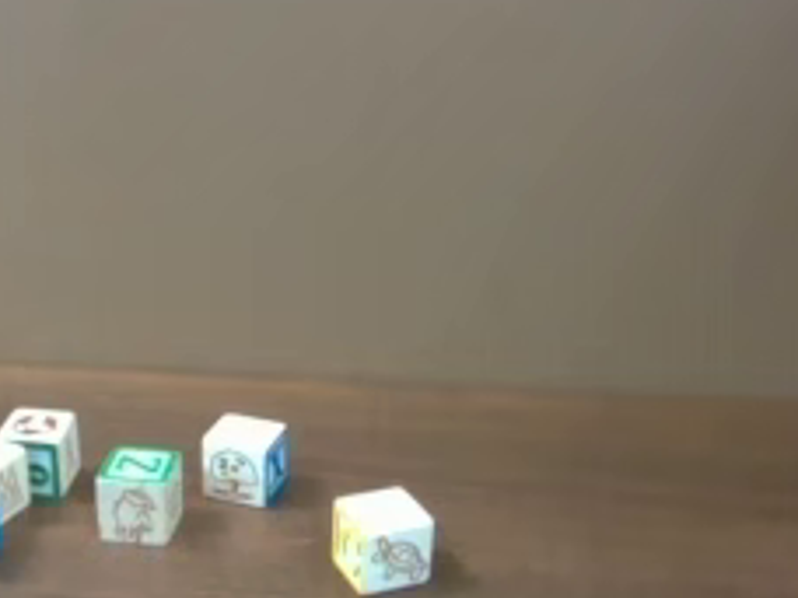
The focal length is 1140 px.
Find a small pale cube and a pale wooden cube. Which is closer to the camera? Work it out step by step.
Small pale cube: at (386, 529), depth ≈ 44.2 cm
Pale wooden cube: at (246, 442), depth ≈ 50.3 cm
Comparison: 44.2 < 50.3
Answer: small pale cube
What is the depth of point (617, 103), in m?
0.566
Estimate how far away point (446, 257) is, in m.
0.606
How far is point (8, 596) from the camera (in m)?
0.444
